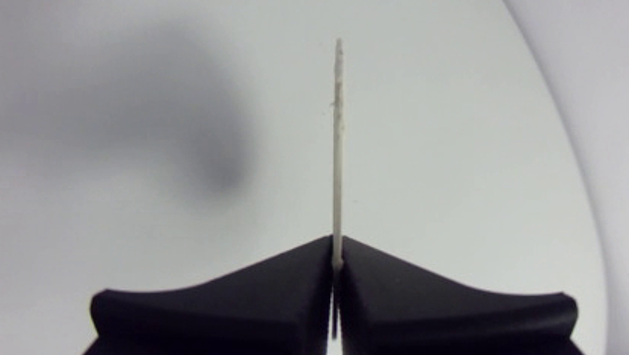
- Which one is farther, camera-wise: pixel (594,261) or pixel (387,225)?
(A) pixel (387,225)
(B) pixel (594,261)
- B
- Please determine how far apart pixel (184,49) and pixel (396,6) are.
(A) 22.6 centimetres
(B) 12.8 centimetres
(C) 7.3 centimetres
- A
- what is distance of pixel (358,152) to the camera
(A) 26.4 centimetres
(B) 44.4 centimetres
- A
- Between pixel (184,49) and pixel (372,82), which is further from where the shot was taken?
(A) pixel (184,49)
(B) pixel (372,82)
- B
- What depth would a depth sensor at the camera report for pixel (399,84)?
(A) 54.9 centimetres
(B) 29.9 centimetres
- B
